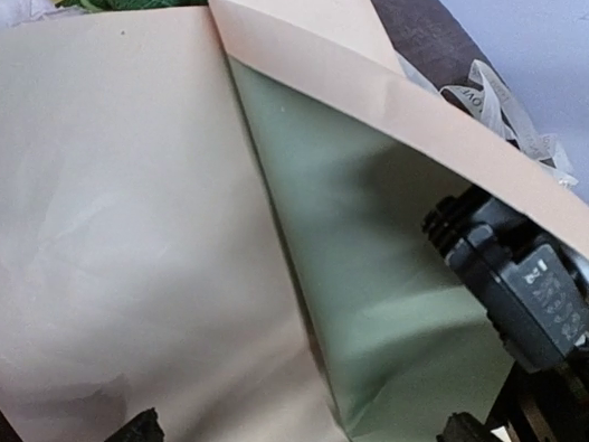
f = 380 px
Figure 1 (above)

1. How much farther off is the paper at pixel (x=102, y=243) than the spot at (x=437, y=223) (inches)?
around 0.9 inches
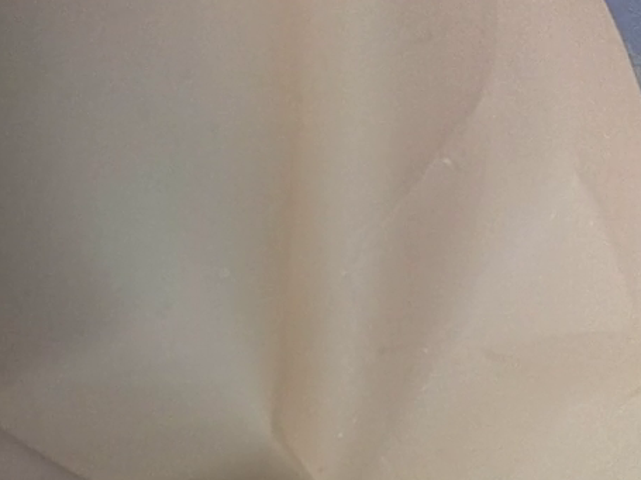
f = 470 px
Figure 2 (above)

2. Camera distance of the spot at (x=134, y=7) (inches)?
around 4.2 inches
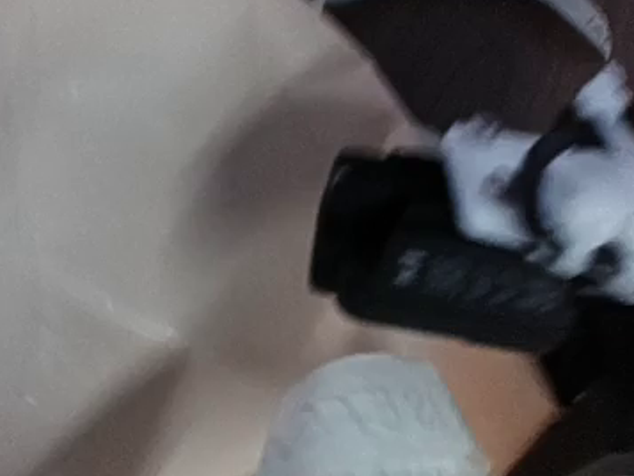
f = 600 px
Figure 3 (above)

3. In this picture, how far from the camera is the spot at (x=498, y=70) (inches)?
around 10.7 inches
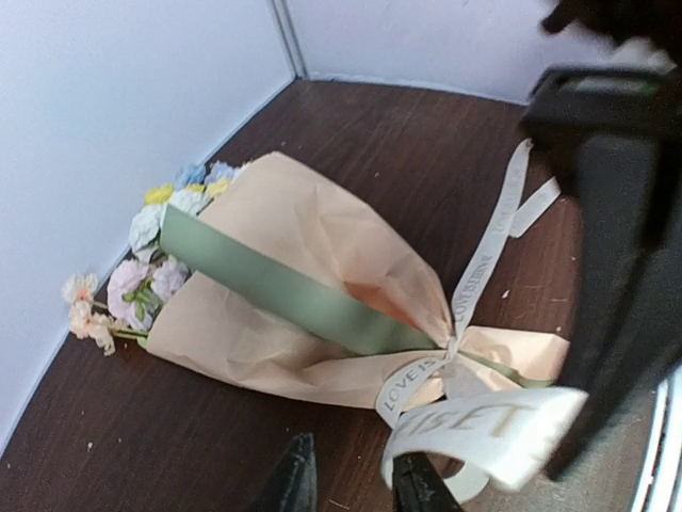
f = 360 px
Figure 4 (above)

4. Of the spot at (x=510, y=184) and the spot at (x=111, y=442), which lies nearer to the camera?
the spot at (x=111, y=442)
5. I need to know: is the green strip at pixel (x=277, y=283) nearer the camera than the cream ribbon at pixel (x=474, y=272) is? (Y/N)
Y
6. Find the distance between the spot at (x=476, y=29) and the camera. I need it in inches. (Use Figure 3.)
around 10.9 inches
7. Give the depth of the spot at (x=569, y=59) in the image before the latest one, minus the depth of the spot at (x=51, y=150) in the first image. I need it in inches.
7.5 inches
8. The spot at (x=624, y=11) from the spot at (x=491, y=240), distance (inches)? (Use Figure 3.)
around 12.5 inches
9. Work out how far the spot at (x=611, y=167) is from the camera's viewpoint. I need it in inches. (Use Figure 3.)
around 3.8 inches
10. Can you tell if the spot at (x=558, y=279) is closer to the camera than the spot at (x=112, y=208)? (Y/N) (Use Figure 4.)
Y
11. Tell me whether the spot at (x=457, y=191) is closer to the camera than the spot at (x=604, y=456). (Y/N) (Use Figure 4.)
N
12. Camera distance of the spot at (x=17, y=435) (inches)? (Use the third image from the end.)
around 2.8 inches
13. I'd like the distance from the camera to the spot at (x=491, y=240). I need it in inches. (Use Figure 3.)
around 3.8 inches
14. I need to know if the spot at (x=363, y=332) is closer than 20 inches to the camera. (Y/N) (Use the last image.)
Y
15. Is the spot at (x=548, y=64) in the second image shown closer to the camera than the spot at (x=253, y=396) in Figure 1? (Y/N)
N
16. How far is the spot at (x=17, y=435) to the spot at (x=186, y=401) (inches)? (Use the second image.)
around 1.4 inches
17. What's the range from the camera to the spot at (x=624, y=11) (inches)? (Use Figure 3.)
around 12.8 inches
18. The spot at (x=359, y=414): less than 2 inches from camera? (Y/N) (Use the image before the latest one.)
N
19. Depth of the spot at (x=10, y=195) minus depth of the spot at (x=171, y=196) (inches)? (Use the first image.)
around -1.2 inches
